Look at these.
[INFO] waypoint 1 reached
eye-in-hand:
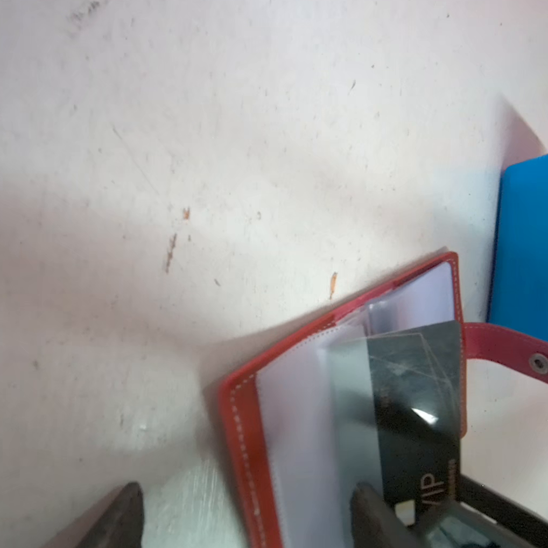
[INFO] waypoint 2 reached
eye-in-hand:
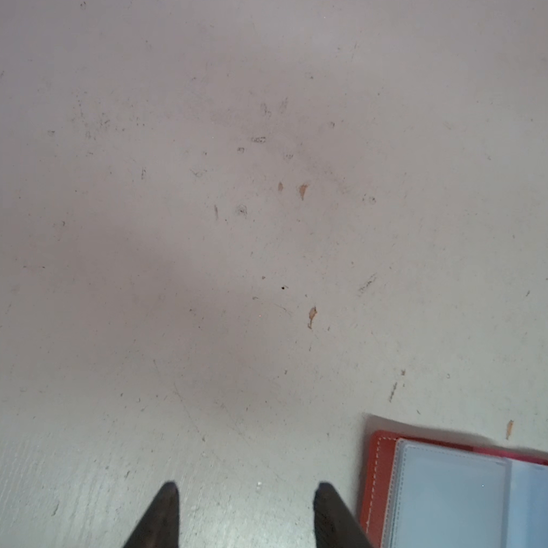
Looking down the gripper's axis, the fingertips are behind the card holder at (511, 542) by 5 cm.
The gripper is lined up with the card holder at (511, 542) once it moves 14 cm to the right and 10 cm down.
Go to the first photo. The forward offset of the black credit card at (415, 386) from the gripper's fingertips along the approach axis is 4 cm.
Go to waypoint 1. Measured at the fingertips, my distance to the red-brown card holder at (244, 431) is 2 cm.
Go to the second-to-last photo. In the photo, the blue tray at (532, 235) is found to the right of the gripper.
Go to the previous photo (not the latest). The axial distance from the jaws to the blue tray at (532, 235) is 15 cm.
